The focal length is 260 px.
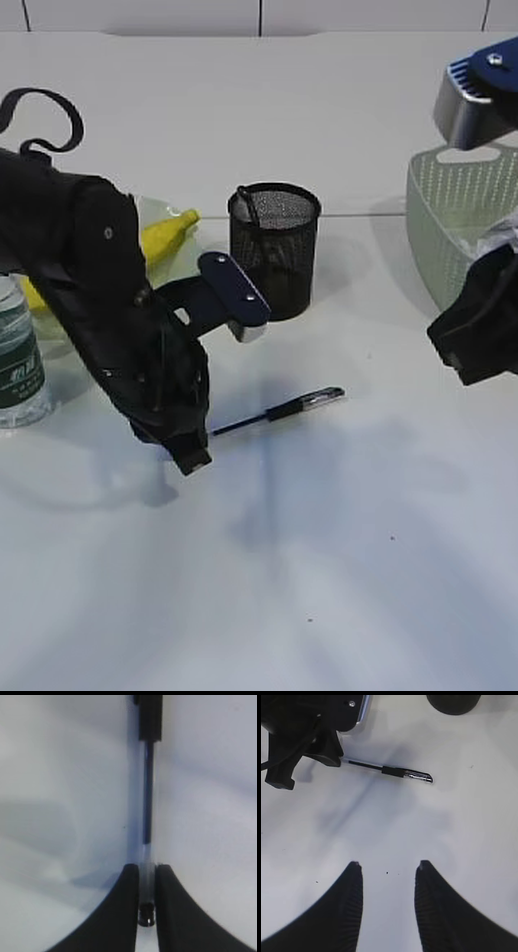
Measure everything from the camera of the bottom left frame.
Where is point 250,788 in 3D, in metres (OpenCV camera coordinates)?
(0.056, -0.016, 0.118)

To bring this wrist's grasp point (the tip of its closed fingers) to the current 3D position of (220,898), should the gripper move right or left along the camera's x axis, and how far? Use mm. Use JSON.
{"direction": "right", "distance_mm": 35}

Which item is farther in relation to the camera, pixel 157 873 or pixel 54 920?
pixel 54 920

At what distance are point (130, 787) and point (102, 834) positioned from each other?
0.026 m

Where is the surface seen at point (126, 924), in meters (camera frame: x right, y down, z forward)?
(0.000, 0.028, 0.075)

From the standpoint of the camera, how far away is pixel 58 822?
0.416 ft

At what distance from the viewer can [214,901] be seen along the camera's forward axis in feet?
0.408

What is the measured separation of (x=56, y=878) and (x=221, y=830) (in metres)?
0.081

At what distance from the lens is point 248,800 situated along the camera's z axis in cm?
11.8

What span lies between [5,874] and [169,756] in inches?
3.77

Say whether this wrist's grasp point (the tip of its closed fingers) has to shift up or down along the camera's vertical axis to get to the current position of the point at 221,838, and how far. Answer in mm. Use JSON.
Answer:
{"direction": "up", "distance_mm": 20}

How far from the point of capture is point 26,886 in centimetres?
13.1

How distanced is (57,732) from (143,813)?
2.14 inches

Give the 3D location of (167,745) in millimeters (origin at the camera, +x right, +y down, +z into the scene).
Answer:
(18, -36, 119)

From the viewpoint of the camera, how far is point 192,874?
124 millimetres

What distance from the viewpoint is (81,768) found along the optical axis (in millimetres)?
123

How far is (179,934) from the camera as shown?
69 mm

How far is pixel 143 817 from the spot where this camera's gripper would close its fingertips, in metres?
0.031

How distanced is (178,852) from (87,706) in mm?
79

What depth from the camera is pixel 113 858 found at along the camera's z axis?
12.6 cm

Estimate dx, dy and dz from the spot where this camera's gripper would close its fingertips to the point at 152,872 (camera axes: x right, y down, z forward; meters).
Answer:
(0.002, -0.004, 0.002)

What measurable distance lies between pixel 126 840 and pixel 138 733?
5.0 centimetres

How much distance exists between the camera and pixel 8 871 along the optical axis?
131 millimetres
